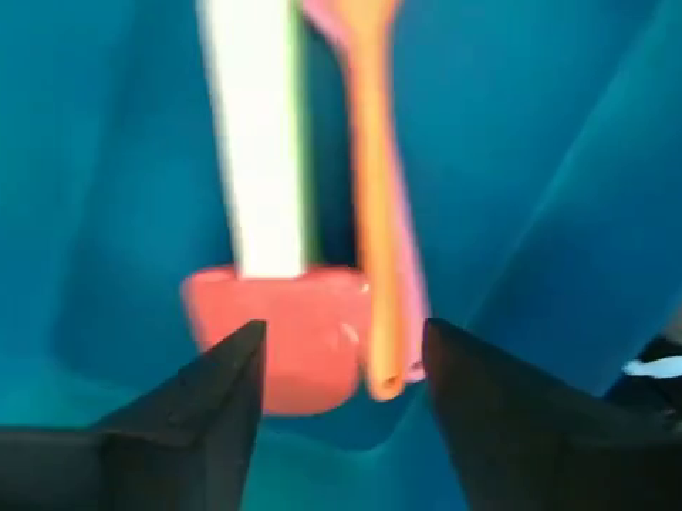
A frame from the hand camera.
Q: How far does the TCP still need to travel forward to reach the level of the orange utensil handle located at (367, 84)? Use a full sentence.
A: The remaining forward travel before the fingers are even with the orange utensil handle located at (367, 84) is 5.6 cm.
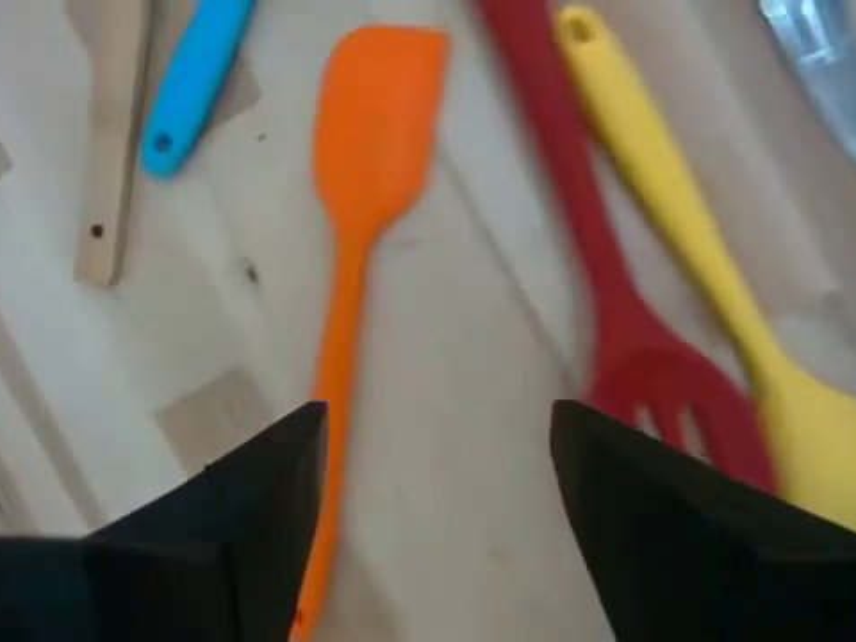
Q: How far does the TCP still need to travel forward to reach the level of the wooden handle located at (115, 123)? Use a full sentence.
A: The remaining forward travel before the fingers are even with the wooden handle located at (115, 123) is 11.3 cm.
